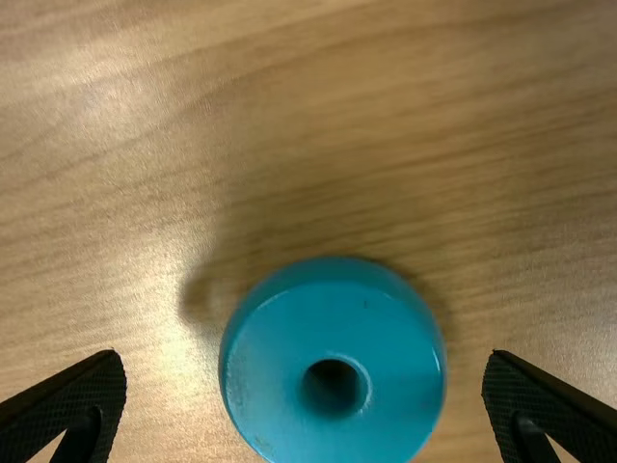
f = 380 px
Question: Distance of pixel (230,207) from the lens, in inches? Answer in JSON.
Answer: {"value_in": 4.4}

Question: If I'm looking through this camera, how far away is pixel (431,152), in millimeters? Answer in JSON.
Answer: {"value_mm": 105}

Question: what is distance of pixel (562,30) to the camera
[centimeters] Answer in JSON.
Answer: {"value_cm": 9.7}

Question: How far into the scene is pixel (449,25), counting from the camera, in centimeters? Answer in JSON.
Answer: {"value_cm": 9.8}

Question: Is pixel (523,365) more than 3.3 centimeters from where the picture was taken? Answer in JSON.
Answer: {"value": true}

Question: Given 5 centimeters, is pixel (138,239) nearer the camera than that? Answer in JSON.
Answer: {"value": false}

